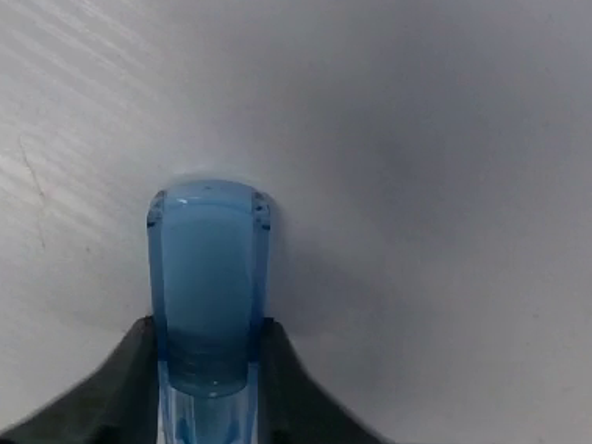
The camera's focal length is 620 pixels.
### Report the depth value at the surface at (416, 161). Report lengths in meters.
around 0.138 meters

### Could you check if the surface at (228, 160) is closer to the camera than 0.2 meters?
yes

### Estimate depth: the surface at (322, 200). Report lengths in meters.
around 0.139 meters

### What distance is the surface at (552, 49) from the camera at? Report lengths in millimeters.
around 132 millimeters

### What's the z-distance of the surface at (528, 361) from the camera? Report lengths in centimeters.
around 16.0 centimeters

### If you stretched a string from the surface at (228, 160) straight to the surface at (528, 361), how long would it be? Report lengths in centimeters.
around 9.2 centimeters

